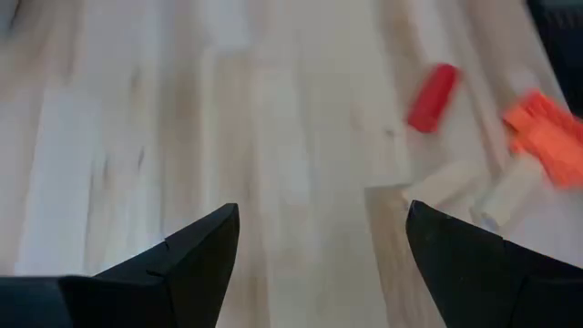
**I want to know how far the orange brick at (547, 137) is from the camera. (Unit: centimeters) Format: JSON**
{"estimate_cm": 25.6}

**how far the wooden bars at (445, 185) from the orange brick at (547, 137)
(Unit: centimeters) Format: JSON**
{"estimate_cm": 9.6}

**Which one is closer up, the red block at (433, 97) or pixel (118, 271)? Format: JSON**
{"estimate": "pixel (118, 271)"}

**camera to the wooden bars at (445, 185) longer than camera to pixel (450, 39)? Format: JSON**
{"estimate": false}

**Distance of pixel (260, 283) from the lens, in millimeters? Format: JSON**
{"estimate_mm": 220}

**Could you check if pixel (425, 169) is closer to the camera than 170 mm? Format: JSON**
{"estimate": false}

